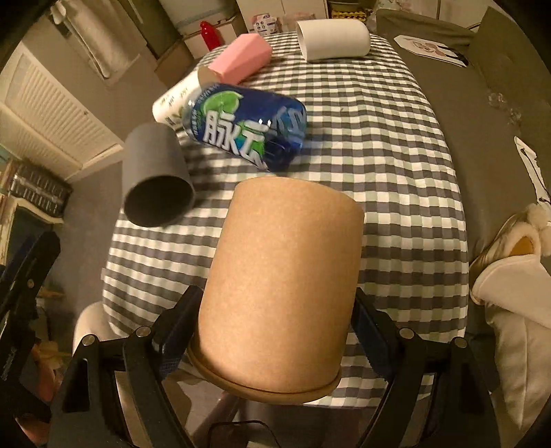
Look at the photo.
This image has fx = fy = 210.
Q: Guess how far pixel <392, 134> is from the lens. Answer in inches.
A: 7 inches.
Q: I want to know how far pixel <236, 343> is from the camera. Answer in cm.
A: 7 centimetres.
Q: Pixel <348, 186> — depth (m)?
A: 0.17 metres.
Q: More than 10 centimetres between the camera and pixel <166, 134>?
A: Yes.
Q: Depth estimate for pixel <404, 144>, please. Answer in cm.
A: 17 centimetres.
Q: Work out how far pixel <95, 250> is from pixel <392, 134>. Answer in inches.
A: 56 inches.
